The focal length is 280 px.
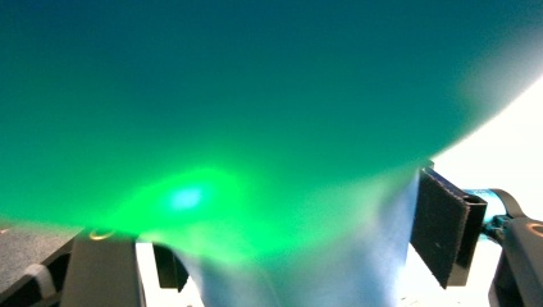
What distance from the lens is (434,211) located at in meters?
0.074

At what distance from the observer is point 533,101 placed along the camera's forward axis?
0.206 meters

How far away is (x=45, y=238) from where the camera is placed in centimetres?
25.7

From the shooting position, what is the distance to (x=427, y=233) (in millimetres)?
77

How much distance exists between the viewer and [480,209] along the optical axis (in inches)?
2.54

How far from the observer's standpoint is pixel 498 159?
174 mm

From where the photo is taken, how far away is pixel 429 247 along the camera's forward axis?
7.6 centimetres

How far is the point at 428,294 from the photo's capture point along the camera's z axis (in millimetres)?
128
